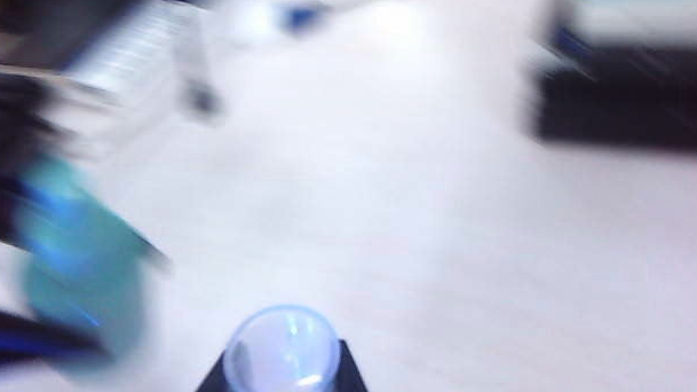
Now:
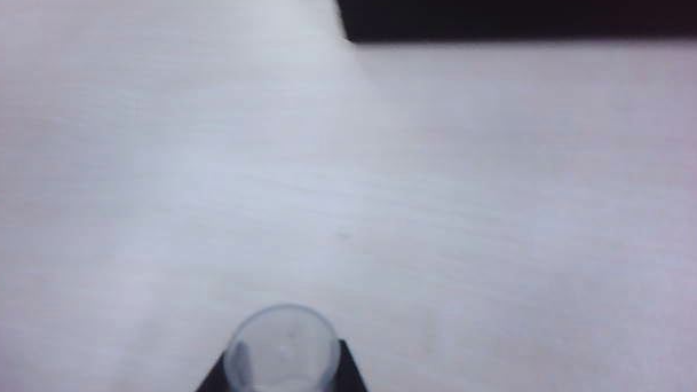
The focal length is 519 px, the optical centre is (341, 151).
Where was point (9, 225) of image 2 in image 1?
[293, 249]
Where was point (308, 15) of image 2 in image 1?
[504, 121]
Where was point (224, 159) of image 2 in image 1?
[447, 224]
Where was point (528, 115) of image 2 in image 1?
[683, 222]
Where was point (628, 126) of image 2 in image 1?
out of view
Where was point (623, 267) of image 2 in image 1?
out of view
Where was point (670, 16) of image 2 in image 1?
out of view
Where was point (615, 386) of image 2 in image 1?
out of view
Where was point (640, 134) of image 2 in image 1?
out of view
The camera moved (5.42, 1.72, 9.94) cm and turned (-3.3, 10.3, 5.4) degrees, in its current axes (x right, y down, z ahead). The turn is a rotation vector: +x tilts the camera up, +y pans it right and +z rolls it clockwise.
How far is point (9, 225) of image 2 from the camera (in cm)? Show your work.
Same point in image 1: (293, 249)
Lens distortion: small
With the camera's turn undone = (293, 249) rotated by (3.3, -10.3, -5.4) degrees = (206, 230)
Parallax in x = 206 - 9 = 197 px
Pixels from centre = 206 - 341 = -135 px
Depth = (focal length * move right - pixels from centre * move ahead) / parallax = (519 * 5.42 - (-135) * 9.94) / 197 = (2812.98 - (-1341.9)) / 197 = 4154.88 / 197 = 21.1 cm
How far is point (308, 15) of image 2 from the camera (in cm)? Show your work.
Same point in image 1: (504, 121)
Lens distortion: small
With the camera's turn undone = (504, 121) rotated by (3.3, -10.3, -5.4) degrees = (402, 82)
Parallax in x = 402 - 308 = 94 px
Pixels from centre = 402 - 341 = 61 px
Depth = (focal length * move right - pixels from centre * move ahead) / parallax = (519 * 5.42 - 61 * 9.94) / 94 = (2812.98 - 606.34) / 94 = 2206.64 / 94 = 23.5 cm
